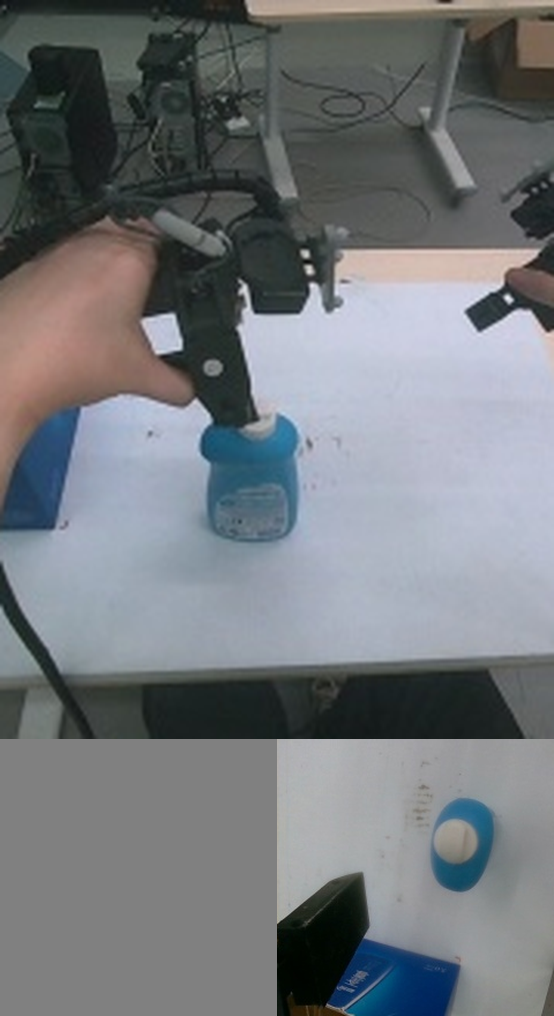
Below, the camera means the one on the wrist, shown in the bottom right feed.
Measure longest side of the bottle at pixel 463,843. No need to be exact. ~8 cm
